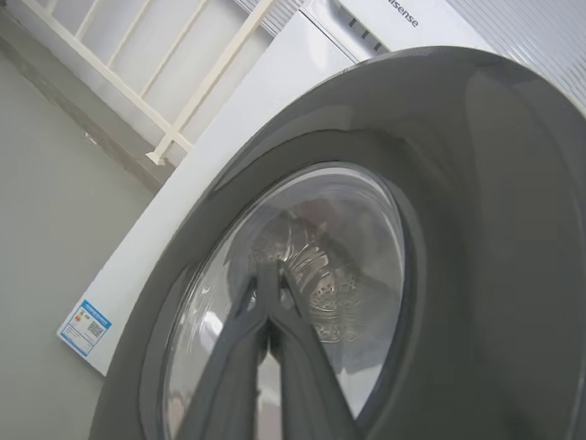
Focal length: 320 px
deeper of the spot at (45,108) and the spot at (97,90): spot at (97,90)
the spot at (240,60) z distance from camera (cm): 115
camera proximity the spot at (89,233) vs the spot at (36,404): spot at (36,404)
